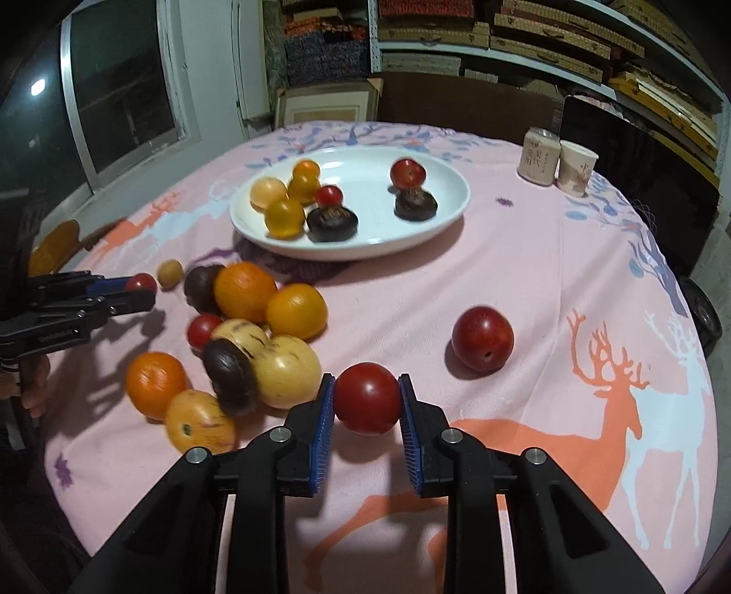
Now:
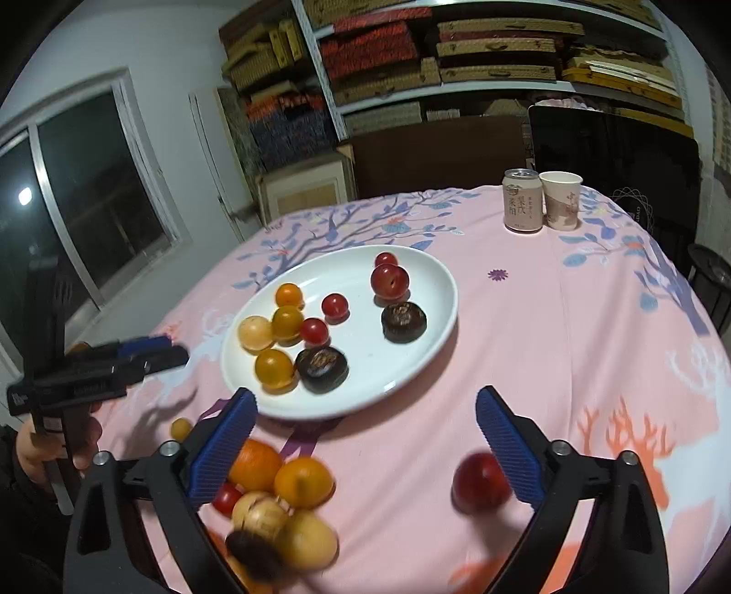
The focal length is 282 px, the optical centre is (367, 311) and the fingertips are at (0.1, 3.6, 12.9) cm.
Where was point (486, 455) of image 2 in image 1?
[489, 309]
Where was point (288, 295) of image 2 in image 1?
[308, 169]
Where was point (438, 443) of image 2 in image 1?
[436, 305]
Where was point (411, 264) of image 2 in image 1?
[430, 168]
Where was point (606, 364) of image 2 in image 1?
[593, 289]
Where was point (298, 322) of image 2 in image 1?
[313, 189]
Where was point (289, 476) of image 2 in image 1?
[283, 301]
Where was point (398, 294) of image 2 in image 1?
[413, 185]
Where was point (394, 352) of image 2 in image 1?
[403, 225]
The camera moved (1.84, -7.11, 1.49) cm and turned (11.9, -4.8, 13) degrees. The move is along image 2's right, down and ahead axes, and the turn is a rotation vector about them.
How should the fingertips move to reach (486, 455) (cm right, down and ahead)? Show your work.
In image 1: (489, 309)
Lens distortion: too large to triangulate
Depth ≈ 13.7 cm
Right of the camera ≈ 6.9 cm
Down from the camera ≈ 8.3 cm
From the fingertips = (right, down, depth) − fingertips = (6.9, 8.3, 13.7) − (0.1, 3.6, 12.9) = (6.8, 4.7, 0.8) cm
Between the fingers? no
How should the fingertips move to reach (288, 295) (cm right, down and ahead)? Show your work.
In image 1: (308, 169)
Lens distortion: too large to triangulate
Depth ≈ 33.0 cm
Right of the camera ≈ -9.5 cm
Down from the camera ≈ -1.9 cm
From the fingertips = (right, down, depth) − fingertips = (-9.5, -1.9, 33.0) − (0.1, 3.6, 12.9) = (-9.6, -5.5, 20.1) cm
Between the fingers? no
